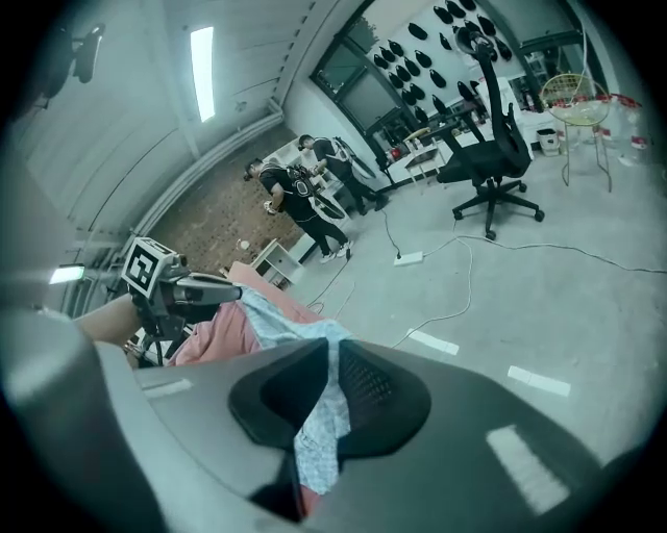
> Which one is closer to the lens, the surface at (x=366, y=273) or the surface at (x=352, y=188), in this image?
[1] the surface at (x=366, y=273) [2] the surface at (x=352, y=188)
1
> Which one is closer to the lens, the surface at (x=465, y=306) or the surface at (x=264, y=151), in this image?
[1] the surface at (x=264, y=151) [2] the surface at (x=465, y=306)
2
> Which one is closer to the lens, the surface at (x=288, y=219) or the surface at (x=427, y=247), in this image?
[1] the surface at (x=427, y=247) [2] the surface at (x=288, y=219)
1
